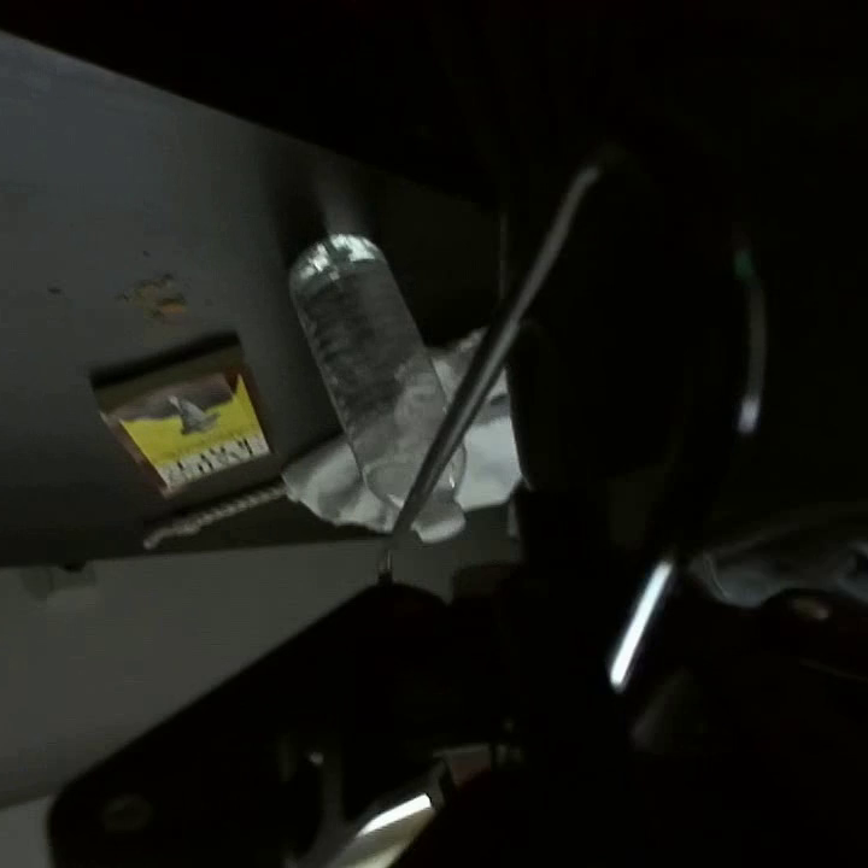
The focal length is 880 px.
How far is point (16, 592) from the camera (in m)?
1.152
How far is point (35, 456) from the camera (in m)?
0.639
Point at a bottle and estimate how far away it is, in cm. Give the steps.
Location: (356, 321)
Endpoints: (327, 387), (424, 347)
Apparent size = sqrt((424 - 327)^2 + (387 - 347)^2) = 105 px
Actual size ≈ 6.1 cm
Depth = focal length * actual size / apparent size = 880 * 6.1 / 105 = 51.1 cm
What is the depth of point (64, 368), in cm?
55.5
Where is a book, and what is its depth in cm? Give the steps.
Location: (179, 414)
Endpoints: (120, 442), (256, 397)
Apparent size = sqrt((256 - 120)^2 + (442 - 397)^2) = 143 px
Actual size ≈ 10.1 cm
Depth = focal length * actual size / apparent size = 880 * 10.1 / 143 = 62.2 cm
